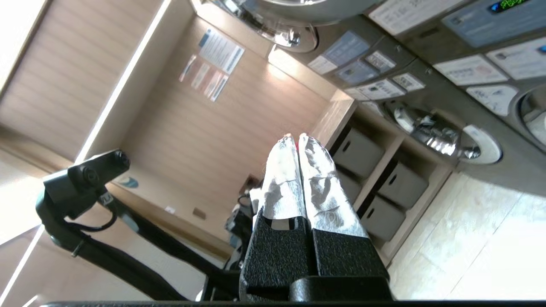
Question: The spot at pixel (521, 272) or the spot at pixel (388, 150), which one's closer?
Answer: the spot at pixel (521, 272)

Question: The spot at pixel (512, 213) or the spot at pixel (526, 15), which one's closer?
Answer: the spot at pixel (526, 15)

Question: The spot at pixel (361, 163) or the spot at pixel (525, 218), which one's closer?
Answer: the spot at pixel (525, 218)

